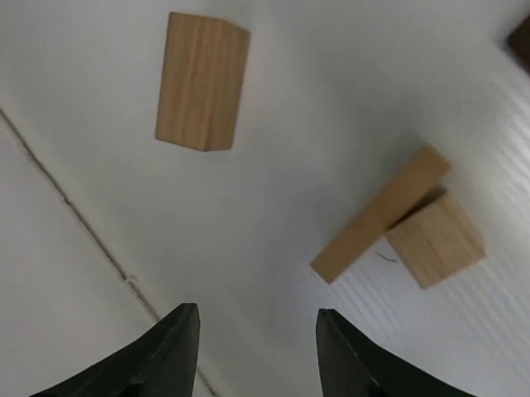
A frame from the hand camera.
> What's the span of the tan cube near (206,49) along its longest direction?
57 mm
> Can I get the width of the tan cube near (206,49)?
38 mm
